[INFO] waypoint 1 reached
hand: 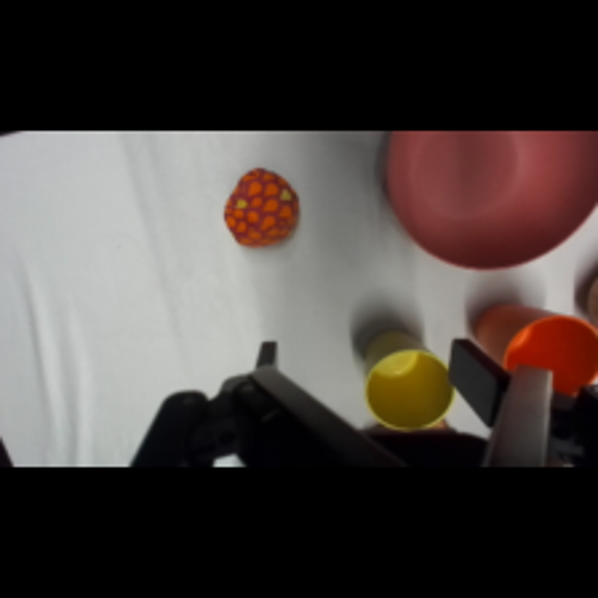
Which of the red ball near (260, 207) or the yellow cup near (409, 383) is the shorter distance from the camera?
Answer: The red ball
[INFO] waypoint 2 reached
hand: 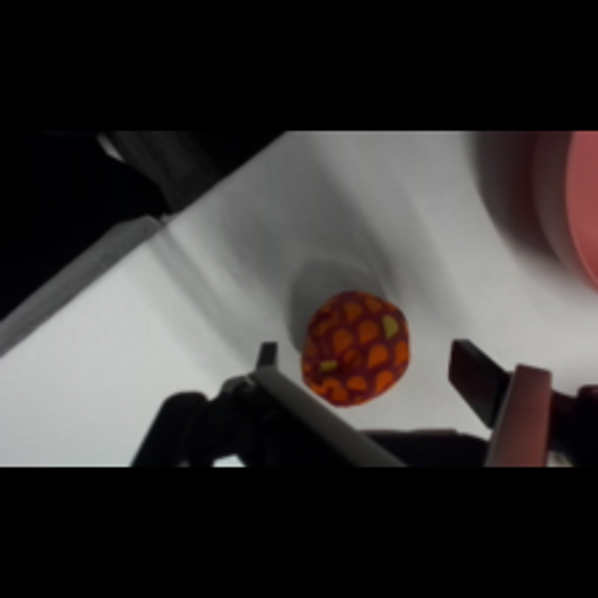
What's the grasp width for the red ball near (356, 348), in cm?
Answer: 5.6 centimeters
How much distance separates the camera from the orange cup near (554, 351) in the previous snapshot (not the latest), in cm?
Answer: 31.3 centimeters
